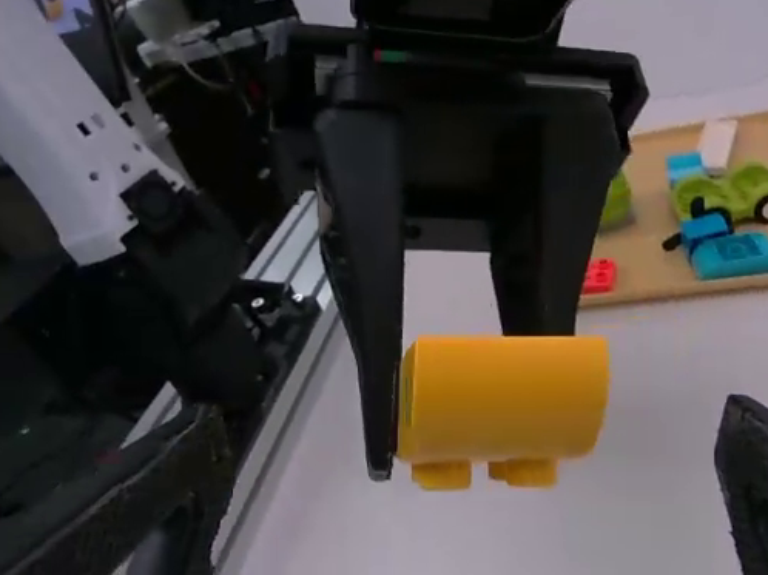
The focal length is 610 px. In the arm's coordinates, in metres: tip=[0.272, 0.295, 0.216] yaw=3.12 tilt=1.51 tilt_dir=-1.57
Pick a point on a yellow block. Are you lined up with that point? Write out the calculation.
Yellow block: pixel (503, 398)
Going straight down, the gripper lands at: (473, 433)
Error right in the picture ≈ 0.007 m
Error up in the picture ≈ -0.001 m
Picture right, in the arm's axes = (cos(yaw), sin(yaw)) = (cos(3.12), sin(3.12)) = (-1.000, 0.022)
Picture up, in the arm's axes = (-sin(yaw), cos(yaw)) = (-0.022, -1.000)
Move = error right × picture right + error up × picture up = 0.007 × (-1.000, 0.022) + (-0.001) × (-0.022, -1.000) = (-0.007, 0.001) m
Target = tip + move = (0.272, 0.295) + (-0.007, 0.001) = (0.265, 0.296) m
Length of the move = √((-0.007)² + 0.001²) = 0.007 m
Lined up (within 0.02 m)? 0.007 < 0.02, so yes
